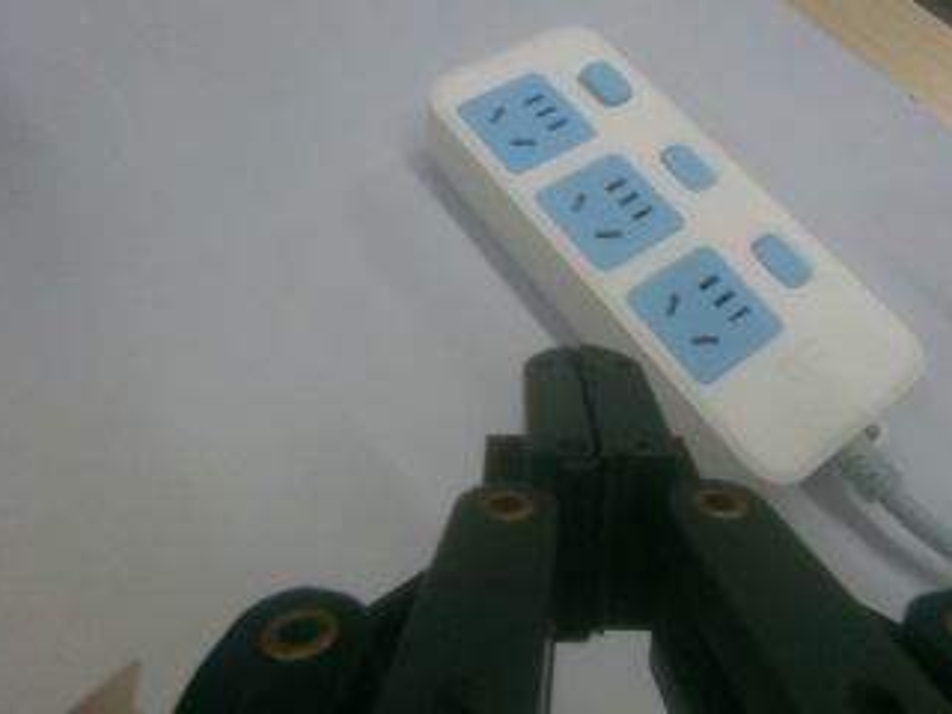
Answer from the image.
Give your best guess for how wide the power strip is. Report lengths in cm. Return JSON.

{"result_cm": 7.6}

Could you tell me how long the power strip is in the real world? Report lengths in cm. Return JSON.

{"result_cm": 16.3}

